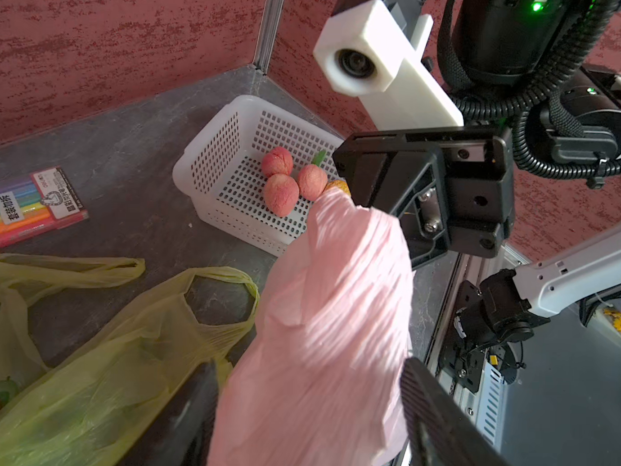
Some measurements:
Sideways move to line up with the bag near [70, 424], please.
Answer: left by 23.6 cm
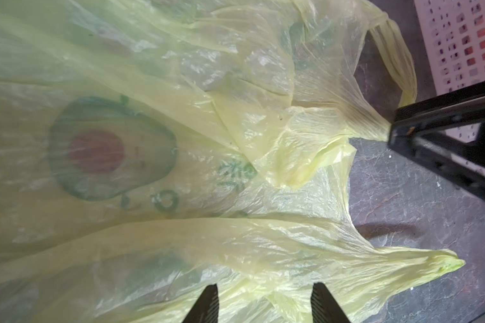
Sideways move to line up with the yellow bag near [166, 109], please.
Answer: left by 6.3 cm
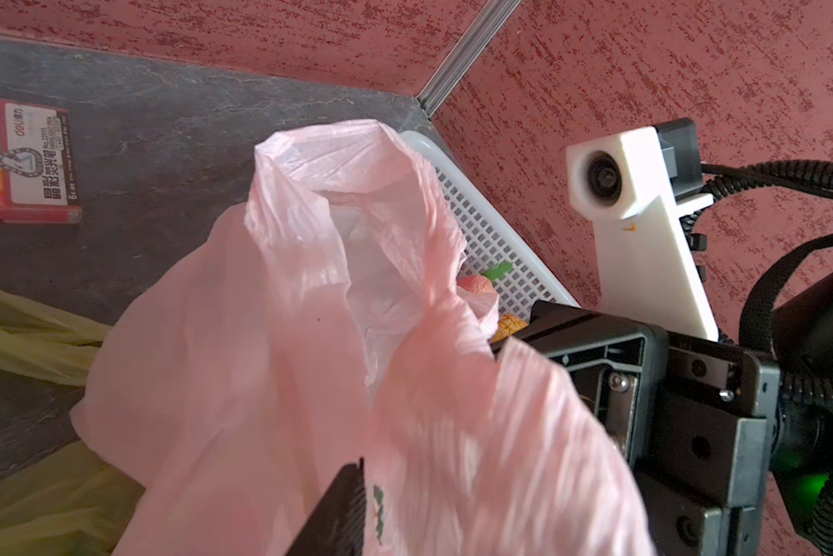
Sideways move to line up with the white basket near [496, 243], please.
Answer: right by 6.0 cm
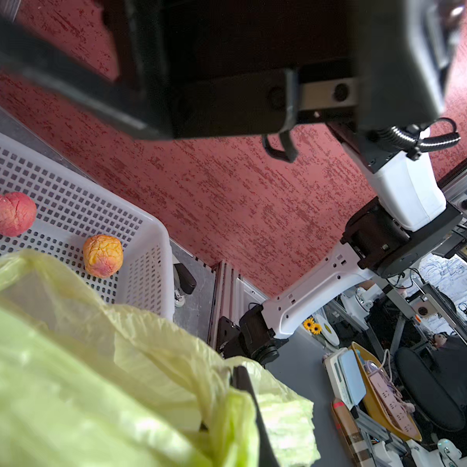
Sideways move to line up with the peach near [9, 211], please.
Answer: left by 31.1 cm
